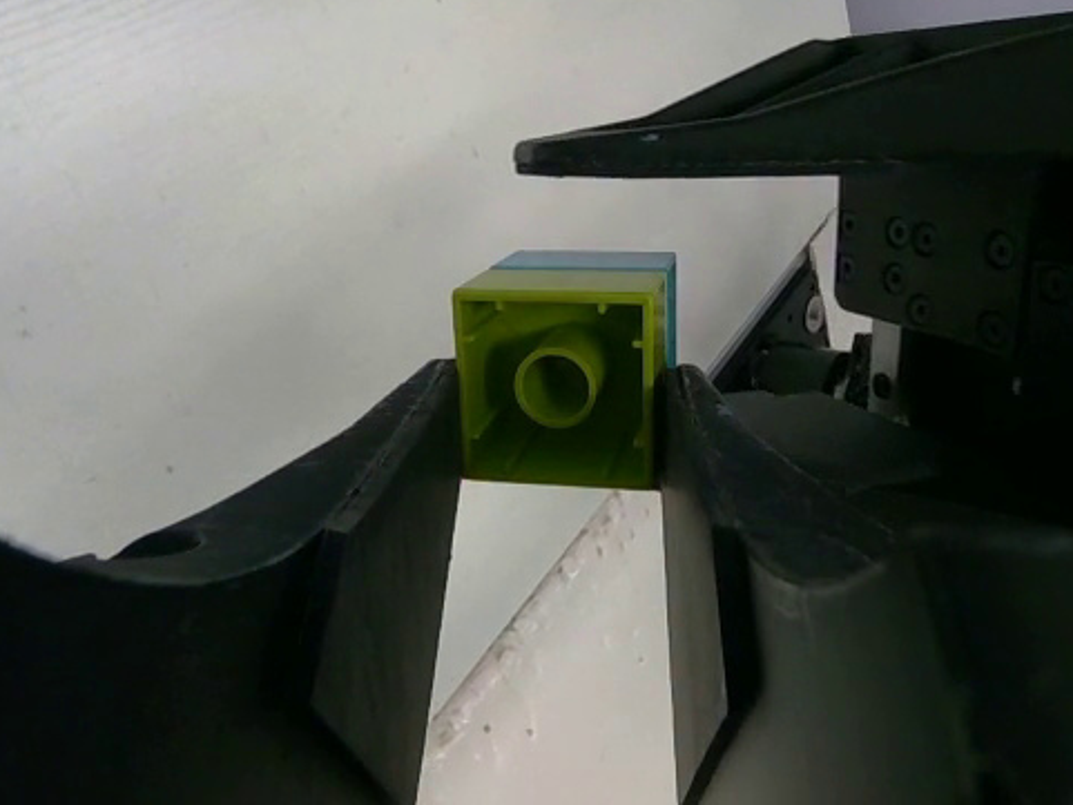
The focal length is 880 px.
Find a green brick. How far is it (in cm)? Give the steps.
Pixel: (558, 346)
Opposite edges: (460, 379), (659, 379)
Size in the image = 659 - 460 = 199 px
Actual size ≈ 3.1 cm
Distance = focal length * actual size / size in the image = 880 * 3.1 / 199 = 13.7 cm
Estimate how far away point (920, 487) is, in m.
0.145
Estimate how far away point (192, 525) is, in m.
0.081
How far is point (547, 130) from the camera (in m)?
0.433
